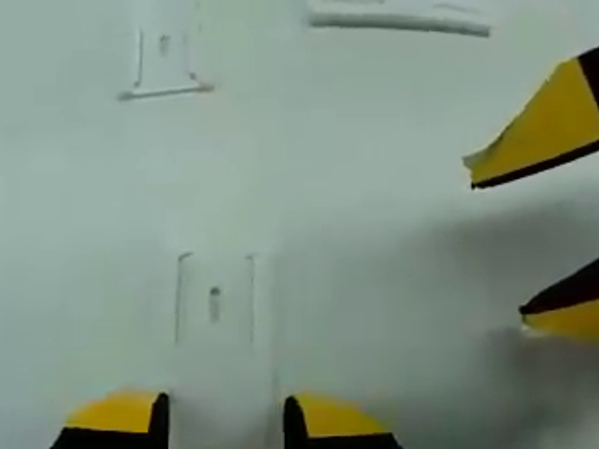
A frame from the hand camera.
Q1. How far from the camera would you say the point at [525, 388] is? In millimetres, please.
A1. Roughly 142mm from the viewpoint.

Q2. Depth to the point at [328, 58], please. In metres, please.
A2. 0.158m, roughly.

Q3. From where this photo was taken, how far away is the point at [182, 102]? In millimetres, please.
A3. 145mm from the camera.

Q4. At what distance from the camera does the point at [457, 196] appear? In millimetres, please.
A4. 154mm from the camera.

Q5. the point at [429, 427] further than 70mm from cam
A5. yes

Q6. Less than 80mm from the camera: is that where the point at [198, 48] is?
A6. no

